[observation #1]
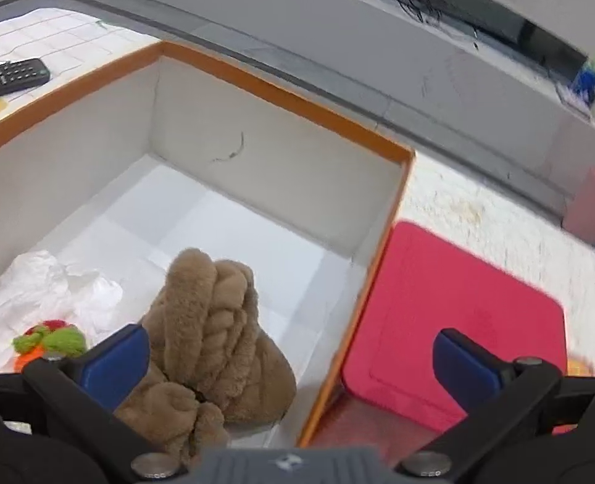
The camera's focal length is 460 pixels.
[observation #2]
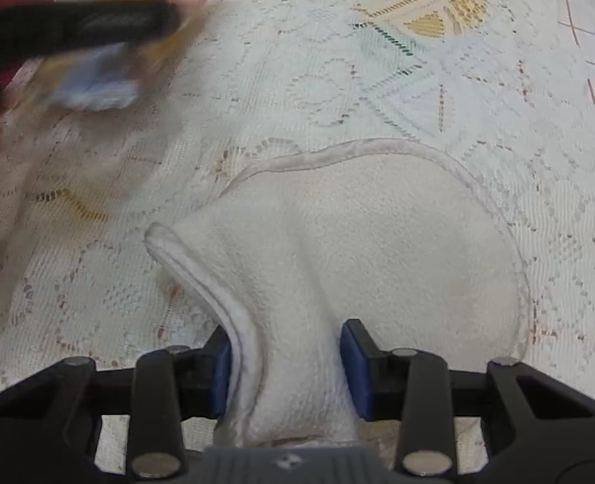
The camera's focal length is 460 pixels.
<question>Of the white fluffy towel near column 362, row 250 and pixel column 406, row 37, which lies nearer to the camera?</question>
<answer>white fluffy towel near column 362, row 250</answer>
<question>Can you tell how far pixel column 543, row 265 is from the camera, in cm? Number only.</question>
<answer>17.8</answer>
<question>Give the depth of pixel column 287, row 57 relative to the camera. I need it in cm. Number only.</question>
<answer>23.7</answer>
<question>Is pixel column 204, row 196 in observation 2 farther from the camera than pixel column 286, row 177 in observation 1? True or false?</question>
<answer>False</answer>
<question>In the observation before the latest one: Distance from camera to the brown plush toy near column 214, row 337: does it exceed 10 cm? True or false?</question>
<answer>True</answer>
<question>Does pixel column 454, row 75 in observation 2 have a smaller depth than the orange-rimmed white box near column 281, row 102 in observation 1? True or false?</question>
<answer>True</answer>
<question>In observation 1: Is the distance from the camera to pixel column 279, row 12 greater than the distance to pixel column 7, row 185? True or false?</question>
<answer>True</answer>
